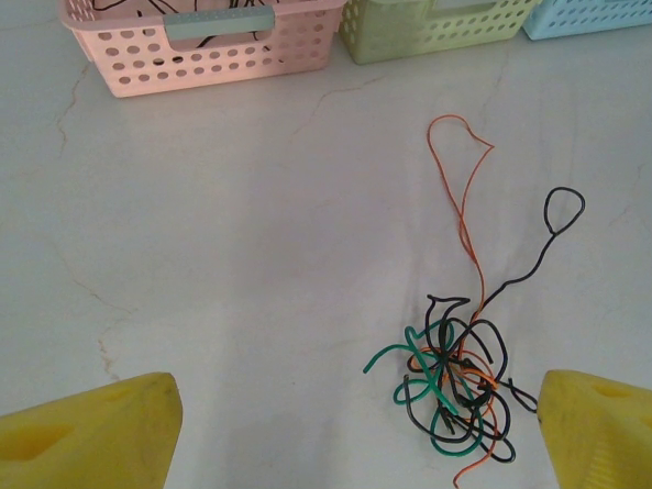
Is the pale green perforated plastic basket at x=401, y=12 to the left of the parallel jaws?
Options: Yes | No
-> No
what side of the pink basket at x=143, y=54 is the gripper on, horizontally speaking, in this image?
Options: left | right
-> right
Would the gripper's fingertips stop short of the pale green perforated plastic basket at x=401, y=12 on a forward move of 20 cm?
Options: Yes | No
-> Yes
